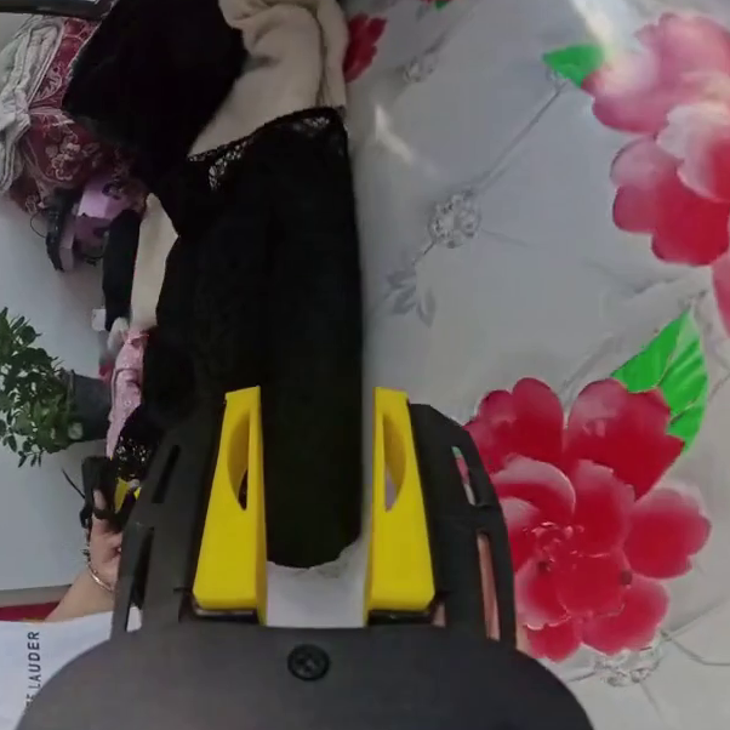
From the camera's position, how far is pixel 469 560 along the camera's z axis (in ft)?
0.215

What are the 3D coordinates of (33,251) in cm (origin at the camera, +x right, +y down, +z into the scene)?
(-126.1, -50.0, 88.9)

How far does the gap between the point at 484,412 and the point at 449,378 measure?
0.094 ft

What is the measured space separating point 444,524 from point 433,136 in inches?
9.40

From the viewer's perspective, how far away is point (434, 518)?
0.074 meters

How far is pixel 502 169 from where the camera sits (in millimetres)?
177

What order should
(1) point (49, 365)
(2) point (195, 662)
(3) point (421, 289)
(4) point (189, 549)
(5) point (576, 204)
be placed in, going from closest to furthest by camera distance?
(2) point (195, 662) → (4) point (189, 549) → (5) point (576, 204) → (3) point (421, 289) → (1) point (49, 365)

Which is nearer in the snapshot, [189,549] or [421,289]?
[189,549]

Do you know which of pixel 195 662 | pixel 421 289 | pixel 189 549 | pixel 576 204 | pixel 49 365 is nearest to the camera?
pixel 195 662

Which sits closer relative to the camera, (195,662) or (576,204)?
(195,662)

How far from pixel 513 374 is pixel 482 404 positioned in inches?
0.93

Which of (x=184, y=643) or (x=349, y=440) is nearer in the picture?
(x=184, y=643)

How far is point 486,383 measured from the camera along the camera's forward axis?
7.13 inches

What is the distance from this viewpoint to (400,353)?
220 millimetres

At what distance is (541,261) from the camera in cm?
16.4

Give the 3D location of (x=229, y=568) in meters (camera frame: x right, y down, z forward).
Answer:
(-0.026, 0.041, 0.057)

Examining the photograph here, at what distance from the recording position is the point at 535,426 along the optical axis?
16.1cm

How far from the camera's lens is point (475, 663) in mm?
42

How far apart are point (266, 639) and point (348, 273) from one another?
21.4 cm

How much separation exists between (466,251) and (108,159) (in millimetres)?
1129

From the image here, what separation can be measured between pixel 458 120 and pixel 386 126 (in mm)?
68

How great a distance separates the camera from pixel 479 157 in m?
0.188

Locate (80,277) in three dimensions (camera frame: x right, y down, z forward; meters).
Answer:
(-1.092, -0.384, 1.020)
